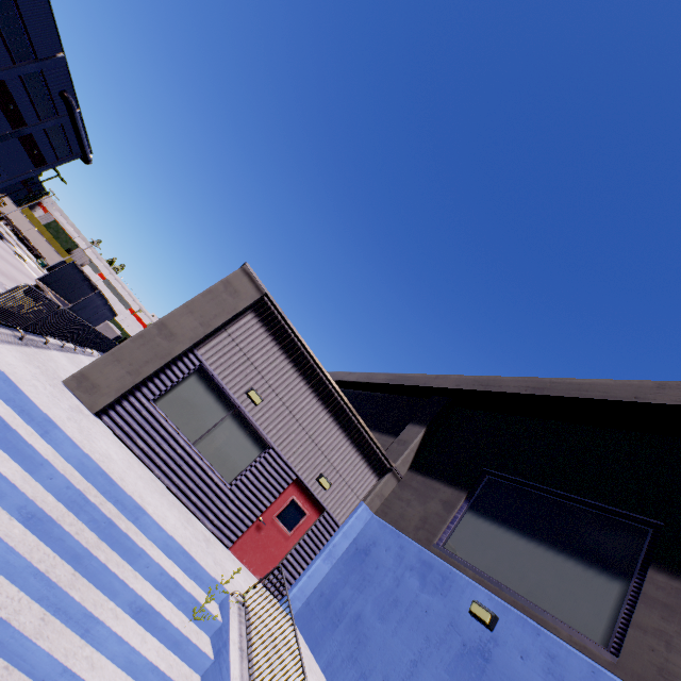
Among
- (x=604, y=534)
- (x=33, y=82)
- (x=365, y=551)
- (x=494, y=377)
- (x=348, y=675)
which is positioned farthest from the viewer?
(x=33, y=82)

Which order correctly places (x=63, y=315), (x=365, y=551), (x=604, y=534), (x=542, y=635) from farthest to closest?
(x=365, y=551), (x=63, y=315), (x=604, y=534), (x=542, y=635)

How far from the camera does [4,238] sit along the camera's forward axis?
4209 cm

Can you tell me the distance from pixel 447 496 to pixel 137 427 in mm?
8451

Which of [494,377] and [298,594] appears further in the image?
[494,377]

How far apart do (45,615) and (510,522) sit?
28.7 ft

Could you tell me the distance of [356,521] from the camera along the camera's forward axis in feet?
34.8

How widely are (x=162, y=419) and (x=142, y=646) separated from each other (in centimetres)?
475

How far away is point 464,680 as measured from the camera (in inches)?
243

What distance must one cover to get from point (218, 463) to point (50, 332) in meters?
5.52

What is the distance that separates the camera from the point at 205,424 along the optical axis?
9008 mm

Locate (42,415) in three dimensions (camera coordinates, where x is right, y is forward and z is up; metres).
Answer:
(-4.61, 5.26, -1.16)

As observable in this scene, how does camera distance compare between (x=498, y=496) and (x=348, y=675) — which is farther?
(x=498, y=496)

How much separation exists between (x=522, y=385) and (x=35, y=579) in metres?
11.2

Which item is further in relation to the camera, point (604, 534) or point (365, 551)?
point (365, 551)

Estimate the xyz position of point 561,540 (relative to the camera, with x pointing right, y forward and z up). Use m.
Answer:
(4.73, 7.29, -4.27)

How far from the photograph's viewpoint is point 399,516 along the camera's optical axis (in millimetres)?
10195

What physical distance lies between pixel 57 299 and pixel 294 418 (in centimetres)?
2708

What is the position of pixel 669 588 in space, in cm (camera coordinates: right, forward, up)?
(546, 564, -412)

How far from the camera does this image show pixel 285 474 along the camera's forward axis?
9.83 m

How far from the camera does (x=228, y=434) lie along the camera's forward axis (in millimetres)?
9258

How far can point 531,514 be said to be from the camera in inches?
319

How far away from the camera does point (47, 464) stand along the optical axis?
16.0ft
